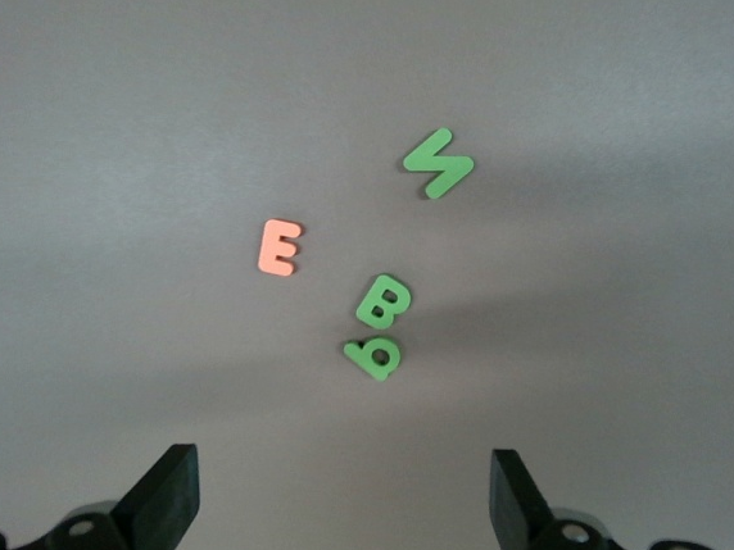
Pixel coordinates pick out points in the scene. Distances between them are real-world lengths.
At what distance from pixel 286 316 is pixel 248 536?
0.527ft

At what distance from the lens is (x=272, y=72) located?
0.926 feet

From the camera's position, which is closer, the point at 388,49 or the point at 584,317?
the point at 388,49

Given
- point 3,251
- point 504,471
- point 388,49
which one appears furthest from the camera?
point 3,251

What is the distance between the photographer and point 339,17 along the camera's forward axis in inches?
10.90

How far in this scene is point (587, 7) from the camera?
0.275 meters

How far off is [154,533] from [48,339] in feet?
0.794

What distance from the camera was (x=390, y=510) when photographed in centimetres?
33.4

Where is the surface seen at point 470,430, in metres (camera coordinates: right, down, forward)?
(0.068, 0.102, 0.322)

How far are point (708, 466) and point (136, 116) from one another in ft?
1.398

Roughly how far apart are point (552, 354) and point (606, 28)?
7.58 inches

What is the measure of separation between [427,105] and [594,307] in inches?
6.29

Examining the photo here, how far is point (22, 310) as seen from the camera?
309mm

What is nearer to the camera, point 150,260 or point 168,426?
point 150,260

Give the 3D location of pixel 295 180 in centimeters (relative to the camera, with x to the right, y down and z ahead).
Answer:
(-4.2, -5.6, 29.3)

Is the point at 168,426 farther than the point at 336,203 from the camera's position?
Yes

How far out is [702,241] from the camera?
298 millimetres

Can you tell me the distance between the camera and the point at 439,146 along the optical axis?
28.2cm

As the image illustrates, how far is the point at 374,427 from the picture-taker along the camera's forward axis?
1.057 ft

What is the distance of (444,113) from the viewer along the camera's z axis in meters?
0.286

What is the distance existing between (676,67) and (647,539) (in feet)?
1.014

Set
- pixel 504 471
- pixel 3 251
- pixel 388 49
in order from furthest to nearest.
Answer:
pixel 3 251
pixel 388 49
pixel 504 471

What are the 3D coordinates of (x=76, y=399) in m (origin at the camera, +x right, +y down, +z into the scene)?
(-0.187, 0.080, 0.320)
